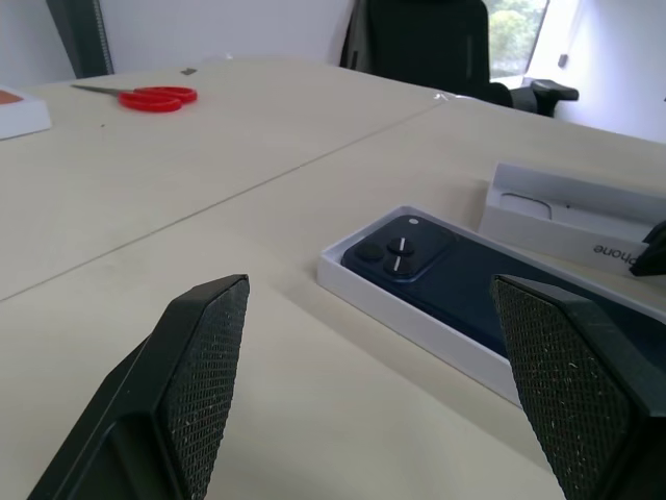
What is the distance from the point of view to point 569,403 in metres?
0.070

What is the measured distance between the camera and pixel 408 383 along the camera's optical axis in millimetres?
188

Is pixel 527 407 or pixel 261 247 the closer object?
pixel 527 407

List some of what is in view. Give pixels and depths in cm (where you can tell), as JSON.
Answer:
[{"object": "lid", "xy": [571, 213], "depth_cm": 35.5}, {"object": "black chair", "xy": [416, 42]}, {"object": "phone", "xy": [457, 275], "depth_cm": 23.0}]

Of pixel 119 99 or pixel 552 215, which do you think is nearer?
pixel 552 215

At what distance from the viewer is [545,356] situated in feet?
0.257

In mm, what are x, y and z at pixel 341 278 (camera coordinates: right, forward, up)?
(5, 231, -15)

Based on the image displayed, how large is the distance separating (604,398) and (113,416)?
7.2 cm

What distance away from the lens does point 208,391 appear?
0.242ft

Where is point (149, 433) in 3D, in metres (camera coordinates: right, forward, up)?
(-0.026, 0.058, -0.026)

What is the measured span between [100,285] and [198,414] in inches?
7.54

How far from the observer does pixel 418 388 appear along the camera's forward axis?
0.187 m

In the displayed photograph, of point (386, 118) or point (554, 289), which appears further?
point (386, 118)

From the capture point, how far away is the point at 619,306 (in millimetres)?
217

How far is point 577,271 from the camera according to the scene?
283mm

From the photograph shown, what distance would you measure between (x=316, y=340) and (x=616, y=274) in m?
0.221

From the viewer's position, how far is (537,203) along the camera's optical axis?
0.365m

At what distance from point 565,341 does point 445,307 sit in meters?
0.134
